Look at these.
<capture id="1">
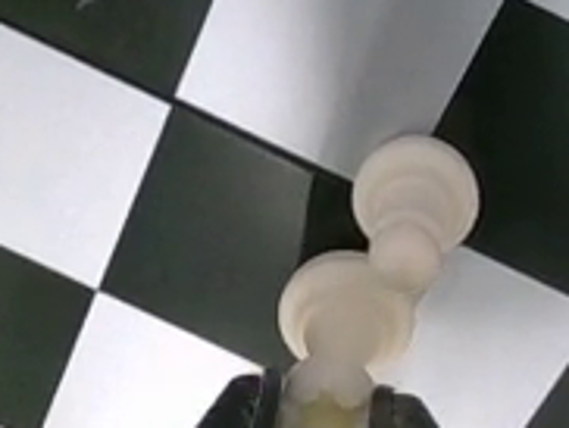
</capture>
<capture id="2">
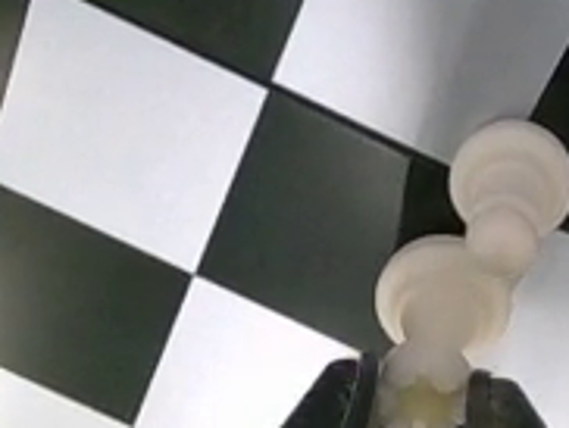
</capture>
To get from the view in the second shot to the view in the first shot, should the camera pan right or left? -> right
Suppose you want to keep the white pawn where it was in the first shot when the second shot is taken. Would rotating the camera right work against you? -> no
